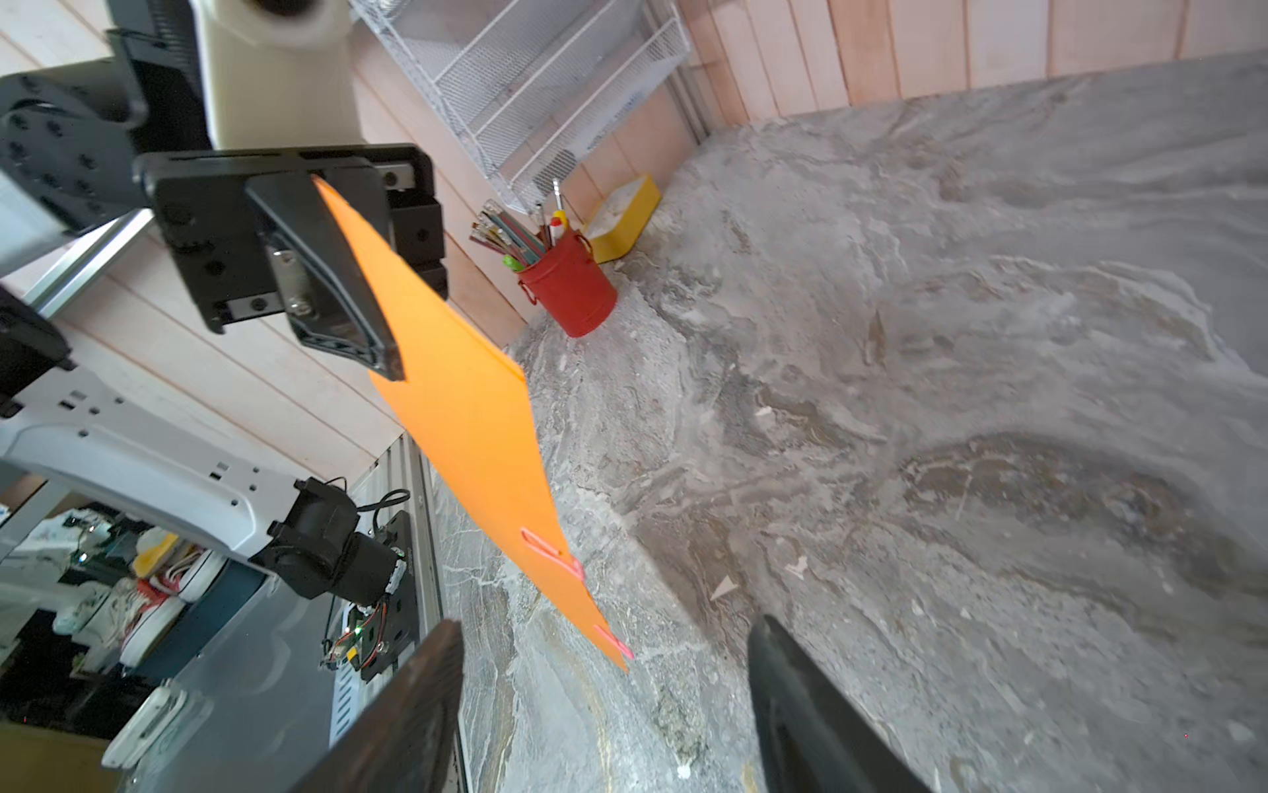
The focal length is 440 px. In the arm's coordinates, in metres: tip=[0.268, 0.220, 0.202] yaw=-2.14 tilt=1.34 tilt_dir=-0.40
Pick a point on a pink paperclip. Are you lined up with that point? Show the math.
Pink paperclip: pixel (557, 554)
Where the gripper would land if lowered straight down: (853, 788)
Gap right in the picture ≈ -0.035 m
Gap up in the picture ≈ 0.037 m
Picture right, in the arm's axes = (cos(yaw), sin(yaw)) = (cos(-2.14), sin(-2.14)) = (-0.539, -0.842)
Picture up, in the arm's axes = (-sin(yaw), cos(yaw)) = (0.842, -0.539)
Move = gap right × picture right + gap up × picture up = -0.035 × (-0.539, -0.842) + 0.037 × (0.842, -0.539) = (0.050, 0.010) m
Goal = tip + move = (0.268, 0.220) + (0.050, 0.010) = (0.318, 0.230) m
Length of the move = √(0.050² + 0.010²) = 0.051 m
Lined up (within 0.02 m)? 0.051 ≥ 0.02, so no
